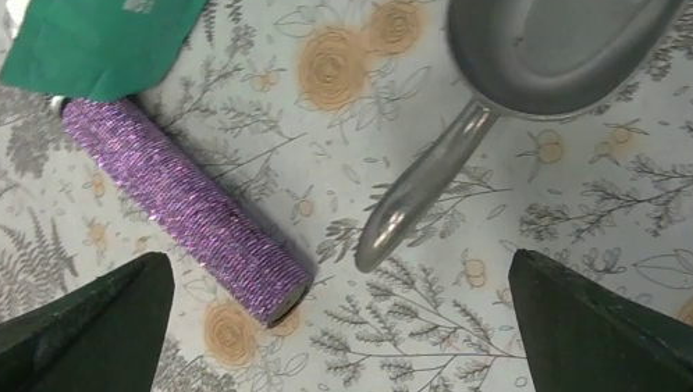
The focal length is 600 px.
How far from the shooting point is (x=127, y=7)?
309 millimetres

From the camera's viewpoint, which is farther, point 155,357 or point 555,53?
point 555,53

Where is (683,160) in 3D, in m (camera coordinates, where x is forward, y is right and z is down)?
(0.249, 0.140, -0.015)

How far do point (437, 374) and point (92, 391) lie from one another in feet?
0.76

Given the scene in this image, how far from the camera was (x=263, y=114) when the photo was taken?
1.137ft

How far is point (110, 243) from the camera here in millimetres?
415

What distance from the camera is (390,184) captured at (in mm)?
313

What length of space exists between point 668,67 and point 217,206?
0.23m

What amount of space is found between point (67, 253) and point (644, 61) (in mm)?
392

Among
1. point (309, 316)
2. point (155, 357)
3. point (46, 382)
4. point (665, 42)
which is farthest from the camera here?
point (309, 316)

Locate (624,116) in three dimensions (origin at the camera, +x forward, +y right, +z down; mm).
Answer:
(258, 119, -34)

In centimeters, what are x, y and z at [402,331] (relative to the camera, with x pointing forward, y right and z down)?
(31.6, 2.9, 7.1)

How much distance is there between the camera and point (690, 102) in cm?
24.6

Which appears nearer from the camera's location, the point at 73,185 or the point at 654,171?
the point at 654,171

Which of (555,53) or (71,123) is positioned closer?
(555,53)

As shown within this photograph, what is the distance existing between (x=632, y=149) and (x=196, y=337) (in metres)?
0.28

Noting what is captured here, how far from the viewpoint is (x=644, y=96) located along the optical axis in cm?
25.4

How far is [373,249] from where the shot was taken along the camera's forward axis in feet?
0.94

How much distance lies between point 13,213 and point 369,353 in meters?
0.31

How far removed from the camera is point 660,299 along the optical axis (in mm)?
257

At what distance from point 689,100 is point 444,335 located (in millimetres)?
155

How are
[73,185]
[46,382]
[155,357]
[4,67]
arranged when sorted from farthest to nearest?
[73,185], [4,67], [155,357], [46,382]

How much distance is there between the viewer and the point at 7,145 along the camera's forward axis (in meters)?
0.46
